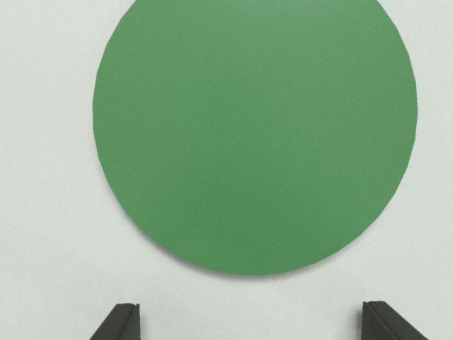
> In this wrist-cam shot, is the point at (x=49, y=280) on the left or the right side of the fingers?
left
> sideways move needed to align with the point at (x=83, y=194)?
51 mm left
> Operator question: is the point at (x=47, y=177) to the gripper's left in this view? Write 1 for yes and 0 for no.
1
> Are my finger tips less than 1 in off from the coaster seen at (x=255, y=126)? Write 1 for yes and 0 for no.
0
